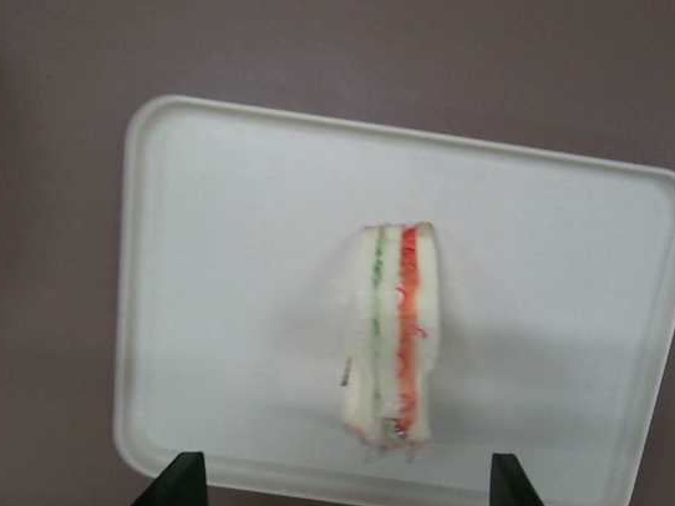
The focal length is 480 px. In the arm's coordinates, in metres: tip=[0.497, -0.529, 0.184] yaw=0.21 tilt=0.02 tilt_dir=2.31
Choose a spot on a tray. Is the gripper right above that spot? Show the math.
Tray: pixel (566, 249)
Spot straight below the gripper: (369, 353)
Gap right in the image ~ 0.134 m
Gap up in the image ~ 0.062 m
Image right, in the arm's axes = (cos(yaw), sin(yaw)) = (cos(0.21), sin(0.21)) = (0.978, 0.208)
Image up, in the arm's axes = (-sin(yaw), cos(yaw)) = (-0.208, 0.978)
Move = gap right * image right + gap up * image up = 0.134 * (0.978, 0.208) + 0.062 * (-0.208, 0.978) = (0.118, 0.089) m
Target = tip + move = (0.497, -0.529) + (0.118, 0.089) = (0.615, -0.440) m
Distance to move = sqrt(0.118**2 + 0.089**2) = 0.148 m
Lined up (within 0.02 m)? 0.148 >= 0.02, so no
